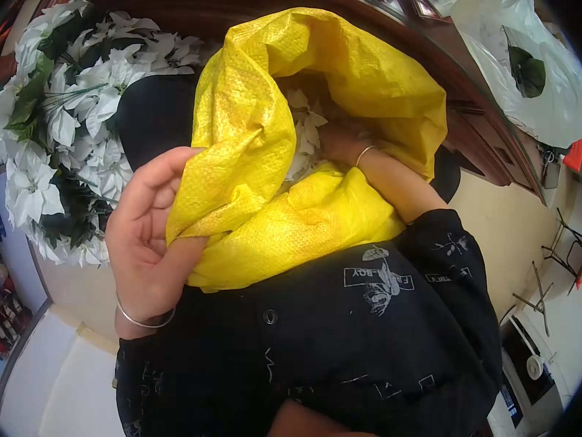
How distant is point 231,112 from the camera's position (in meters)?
0.126

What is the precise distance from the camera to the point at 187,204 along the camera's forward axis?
0.405ft

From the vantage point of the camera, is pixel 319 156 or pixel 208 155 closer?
pixel 208 155

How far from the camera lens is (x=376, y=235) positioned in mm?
318

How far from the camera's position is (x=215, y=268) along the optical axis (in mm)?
155

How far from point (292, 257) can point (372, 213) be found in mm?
141

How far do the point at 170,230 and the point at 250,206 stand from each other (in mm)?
61

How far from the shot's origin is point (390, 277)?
17.9cm

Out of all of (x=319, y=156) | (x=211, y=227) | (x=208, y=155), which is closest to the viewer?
(x=208, y=155)

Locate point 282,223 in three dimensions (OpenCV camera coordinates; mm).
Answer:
(-7, 4, 187)

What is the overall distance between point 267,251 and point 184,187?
86 mm

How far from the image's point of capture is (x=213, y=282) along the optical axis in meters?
0.159

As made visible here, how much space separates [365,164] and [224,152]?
321 mm

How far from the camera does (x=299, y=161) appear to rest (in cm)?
53.9

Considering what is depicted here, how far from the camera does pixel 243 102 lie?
0.124 meters

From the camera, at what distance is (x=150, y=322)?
0.556 ft

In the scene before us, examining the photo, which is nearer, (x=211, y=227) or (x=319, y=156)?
(x=211, y=227)

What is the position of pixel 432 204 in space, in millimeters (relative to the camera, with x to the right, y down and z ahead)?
(210, -22, 283)

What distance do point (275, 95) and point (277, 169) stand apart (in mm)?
54

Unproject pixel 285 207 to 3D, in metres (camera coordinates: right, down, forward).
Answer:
(-0.005, -0.009, 0.197)

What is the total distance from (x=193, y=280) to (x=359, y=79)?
0.245m

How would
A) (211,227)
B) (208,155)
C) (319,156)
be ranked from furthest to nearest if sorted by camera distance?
(319,156) > (211,227) > (208,155)
